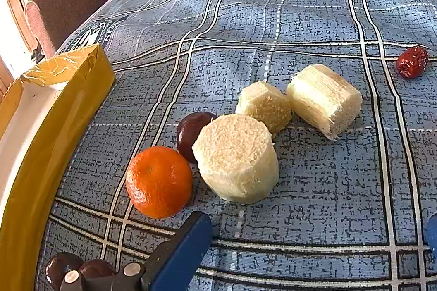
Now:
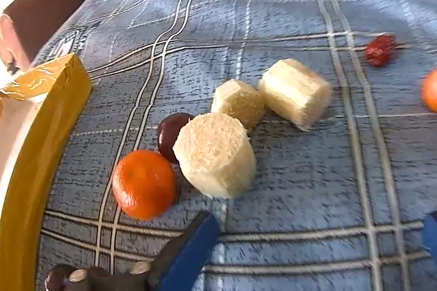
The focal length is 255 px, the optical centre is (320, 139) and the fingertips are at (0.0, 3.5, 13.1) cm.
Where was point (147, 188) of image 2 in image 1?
[161, 185]
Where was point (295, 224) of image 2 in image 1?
[314, 236]
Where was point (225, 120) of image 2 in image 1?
[250, 122]
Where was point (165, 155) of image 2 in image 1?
[184, 154]
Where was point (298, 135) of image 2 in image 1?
[324, 144]
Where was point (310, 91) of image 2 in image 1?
[340, 99]
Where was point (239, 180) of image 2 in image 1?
[259, 186]
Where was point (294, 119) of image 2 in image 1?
[322, 127]
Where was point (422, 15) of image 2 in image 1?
out of view
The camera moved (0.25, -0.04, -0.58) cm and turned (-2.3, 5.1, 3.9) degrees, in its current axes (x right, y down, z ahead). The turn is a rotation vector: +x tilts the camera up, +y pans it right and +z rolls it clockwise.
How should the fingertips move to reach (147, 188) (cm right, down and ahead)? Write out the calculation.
Same point in image 1: (161, 185)
Lens distortion: too large to triangulate
Depth ≈ 9.7 cm
Right of the camera ≈ -8.1 cm
Down from the camera ≈ 2.3 cm
From the fingertips = (right, down, depth) - fingertips = (-8.1, 2.3, 9.7) - (0.0, 3.5, 13.1) = (-8.1, -1.2, -3.4) cm
If I closed now, would that point be between the fingertips? no
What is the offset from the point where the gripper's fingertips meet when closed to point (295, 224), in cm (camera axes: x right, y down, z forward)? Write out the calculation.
Same point in image 1: (314, 236)
Lens distortion: small
Corrected for the turn = (314, 236) rotated by (2.3, -5.1, -3.9) degrees = (298, 226)
Disparity in x = 298 - 295 = 3 px, too small to triangulate
Depth ≈ 11.6 cm
Right of the camera = (x - centre x) · depth / focal length = (295 - 320) · 11.6 / 255 = -1.1 cm
Down from the camera = (y - centre y) · depth / focal length = (224 - 139) · 11.6 / 255 = 3.9 cm
From the fingertips = (right, down, depth) - fingertips = (-1.1, 3.9, 11.6) - (0.0, 3.5, 13.1) = (-1.1, 0.4, -1.5) cm
If I closed now, would that point be between the fingertips? yes
